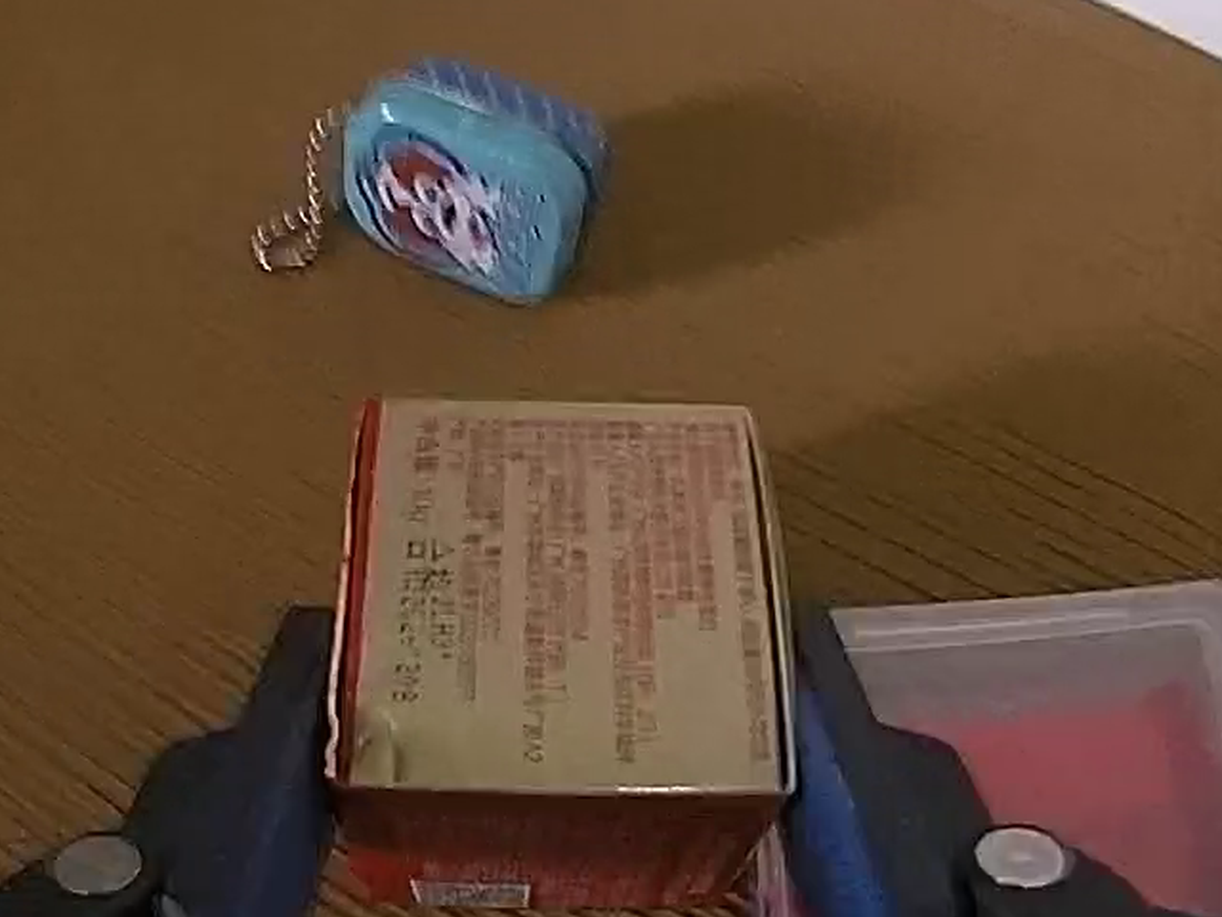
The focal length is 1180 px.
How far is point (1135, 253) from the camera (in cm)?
22.4
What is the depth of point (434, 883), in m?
0.115
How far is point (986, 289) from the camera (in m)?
0.212
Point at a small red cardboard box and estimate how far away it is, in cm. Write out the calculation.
Location: (556, 675)
Edges: (333, 653), (785, 653)
Span in the image = 785 - 333 = 452 px
True span ≈ 4.1 cm
Depth = focal length · true span / span in the image = 1180 · 4.1 / 452 = 10.7 cm
